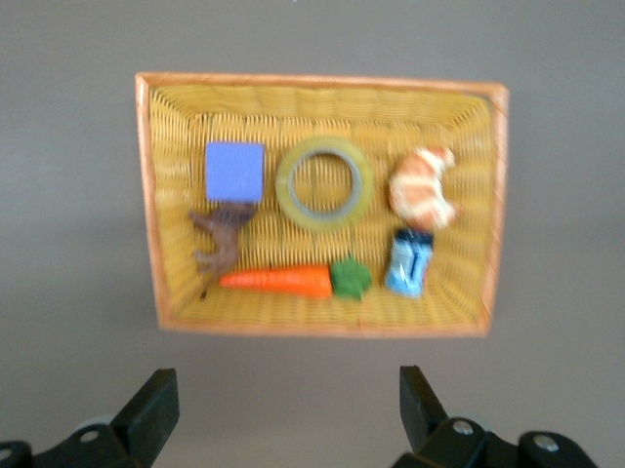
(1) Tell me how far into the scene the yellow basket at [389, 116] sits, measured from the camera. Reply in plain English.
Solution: From the viewpoint of this photo, the yellow basket at [389, 116] is 445mm away.
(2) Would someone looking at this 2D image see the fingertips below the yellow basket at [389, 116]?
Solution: Yes.
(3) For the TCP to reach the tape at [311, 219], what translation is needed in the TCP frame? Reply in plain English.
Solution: To touch the tape at [311, 219], the robot must shift its gripper 9mm to the right, 43mm up and 311mm forward.
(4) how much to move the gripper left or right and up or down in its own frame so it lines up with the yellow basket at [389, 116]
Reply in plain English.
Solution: The sideways and vertical offset from the gripper's axis to the yellow basket at [389, 116] is 101mm to the right and 167mm up.
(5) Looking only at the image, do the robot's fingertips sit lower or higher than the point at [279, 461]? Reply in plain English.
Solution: In the image, the robot's fingertips appear higher than the point at [279, 461].
